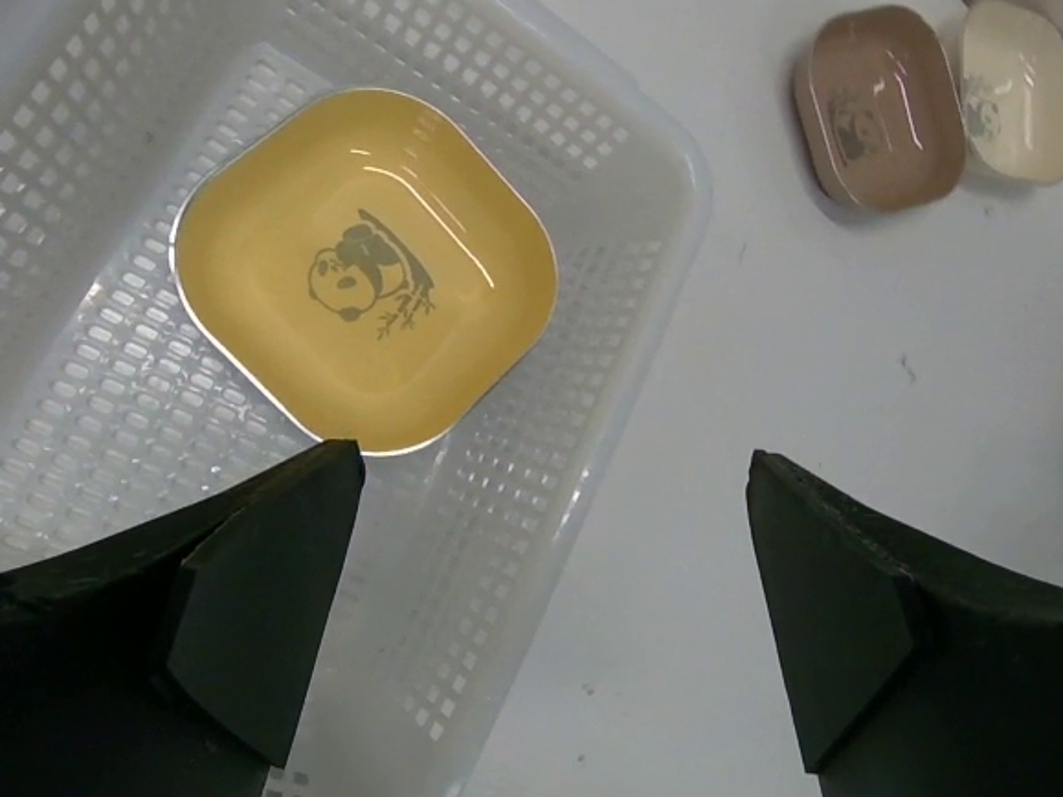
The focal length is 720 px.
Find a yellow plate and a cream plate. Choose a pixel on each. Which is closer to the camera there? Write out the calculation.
Yellow plate: pixel (364, 265), depth ≈ 33.0 cm
Cream plate: pixel (1016, 68), depth ≈ 60.1 cm
Comparison: 33.0 < 60.1
Answer: yellow plate
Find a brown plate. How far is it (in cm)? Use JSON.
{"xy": [878, 109], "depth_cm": 54.5}
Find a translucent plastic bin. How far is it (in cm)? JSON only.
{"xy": [606, 393], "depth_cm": 32.4}
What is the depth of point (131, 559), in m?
0.084
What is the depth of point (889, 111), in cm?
54.7
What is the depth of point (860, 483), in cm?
52.5
